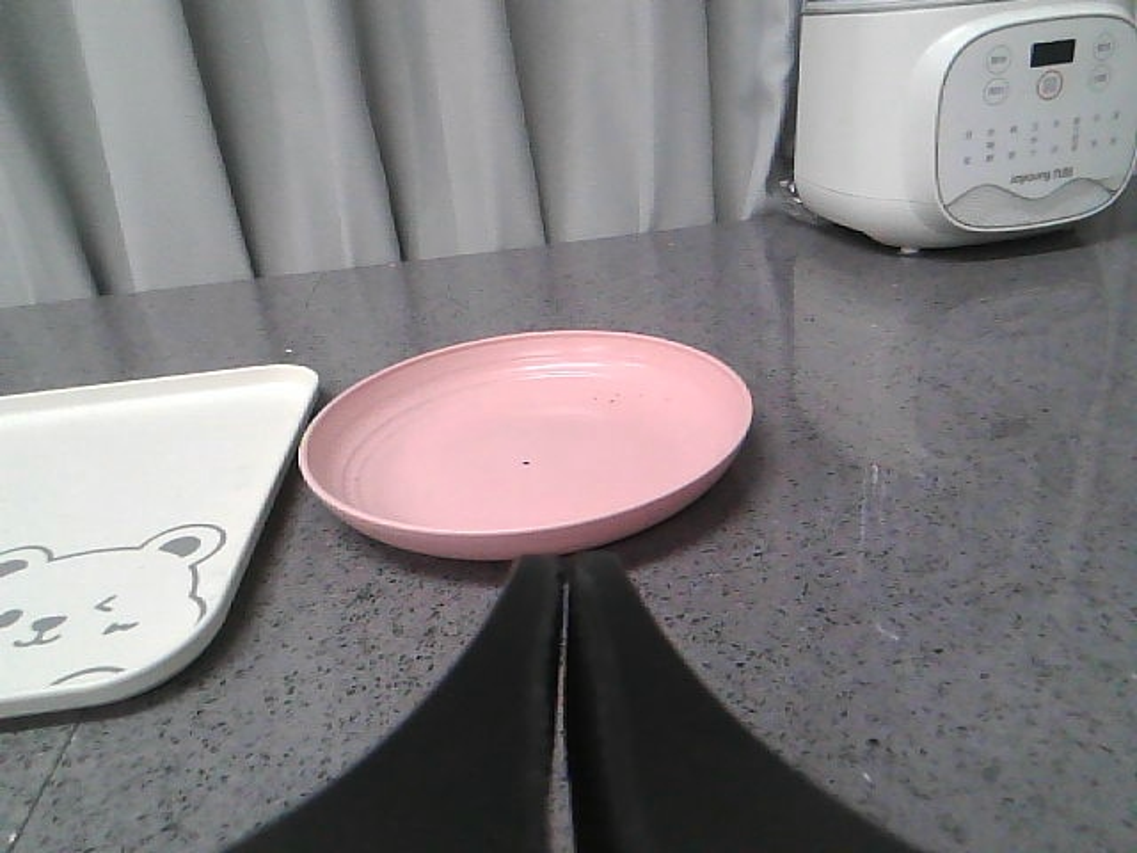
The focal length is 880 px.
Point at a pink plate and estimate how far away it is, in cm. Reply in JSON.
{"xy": [542, 443], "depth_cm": 41.2}
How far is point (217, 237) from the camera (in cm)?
75.3
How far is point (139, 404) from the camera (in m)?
0.50
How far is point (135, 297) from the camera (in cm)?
75.2
